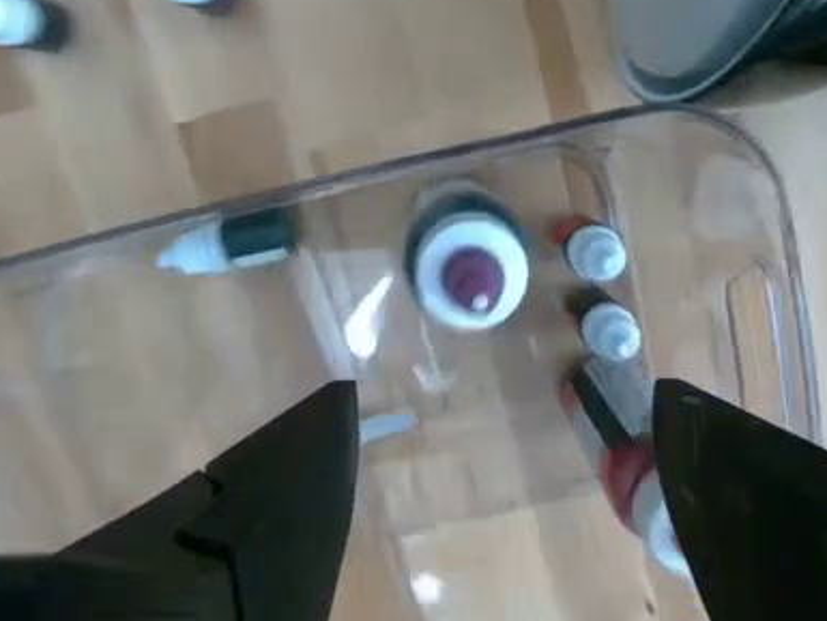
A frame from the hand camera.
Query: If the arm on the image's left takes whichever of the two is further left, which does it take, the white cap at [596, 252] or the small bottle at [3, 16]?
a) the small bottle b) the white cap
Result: a
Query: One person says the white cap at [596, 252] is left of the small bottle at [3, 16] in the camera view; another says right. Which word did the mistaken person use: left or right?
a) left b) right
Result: a
